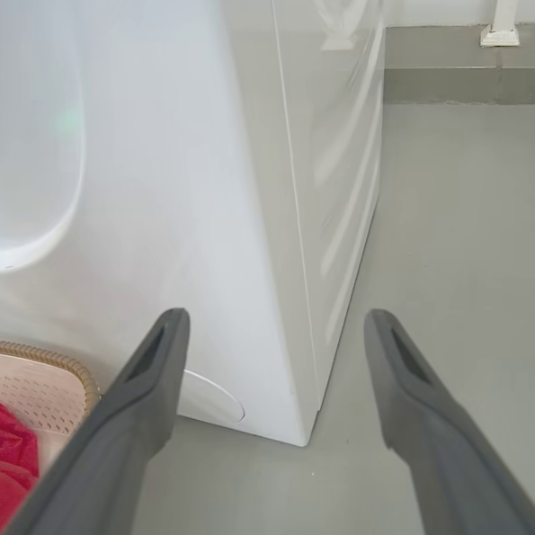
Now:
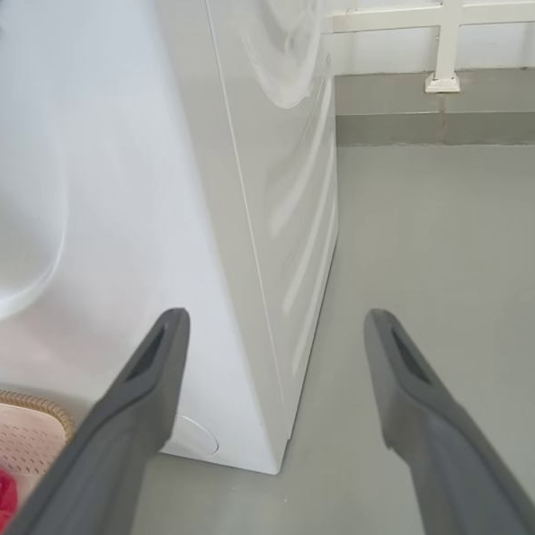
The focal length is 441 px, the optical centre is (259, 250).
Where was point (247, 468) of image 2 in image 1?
[274, 439]
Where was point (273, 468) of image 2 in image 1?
[302, 440]
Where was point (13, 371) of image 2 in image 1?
[32, 325]
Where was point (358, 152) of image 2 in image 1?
[404, 110]
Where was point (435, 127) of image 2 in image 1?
[488, 84]
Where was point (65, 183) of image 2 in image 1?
[81, 111]
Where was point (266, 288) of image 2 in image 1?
[307, 247]
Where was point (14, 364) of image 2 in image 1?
[33, 318]
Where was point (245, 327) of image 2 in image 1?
[284, 289]
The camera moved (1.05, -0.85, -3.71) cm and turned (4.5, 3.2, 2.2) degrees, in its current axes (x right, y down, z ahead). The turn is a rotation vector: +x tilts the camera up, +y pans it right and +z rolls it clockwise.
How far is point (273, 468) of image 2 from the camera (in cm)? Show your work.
Same point in image 1: (302, 440)
Lens distortion: small
Without the rotation = (302, 440) rotated by (-4.5, -3.2, -2.2) degrees = (287, 480)
Shift in x = 287 - 273 = 14 px
Pixels from centre = 287 - 259 = 28 px
Depth = (focal length * move right - pixels from centre * move ahead) / shift = (441 * 1.05 - 28 * (-3.71)) / 14 = (463.05 - (-103.88)) / 14 = 566.93 / 14 = 40.5 cm
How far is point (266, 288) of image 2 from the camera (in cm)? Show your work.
Same point in image 1: (307, 247)
Lens distortion: small
Without the rotation = (307, 247) rotated by (-4.5, -3.2, -2.2) degrees = (283, 280)
Shift in x = 283 - 266 = 17 px
Pixels from centre = 283 - 259 = 24 px
Depth = (focal length * move right - pixels from centre * move ahead) / shift = (441 * 1.05 - 24 * (-3.71)) / 17 = (463.05 - (-89.04)) / 17 = 552.09 / 17 = 32.5 cm
